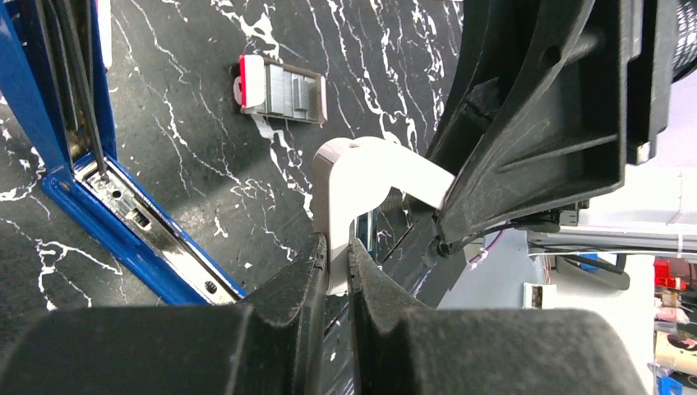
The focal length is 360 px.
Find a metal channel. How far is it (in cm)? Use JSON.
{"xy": [114, 191], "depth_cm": 16.8}
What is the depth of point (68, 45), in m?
0.091
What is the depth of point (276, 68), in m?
0.257
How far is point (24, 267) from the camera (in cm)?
16.4
